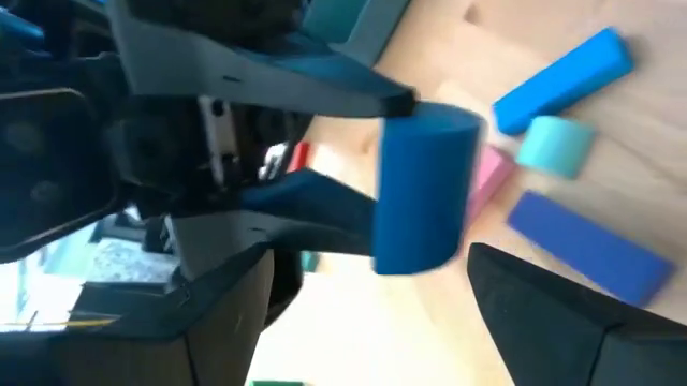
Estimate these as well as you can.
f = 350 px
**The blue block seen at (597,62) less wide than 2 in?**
Yes.

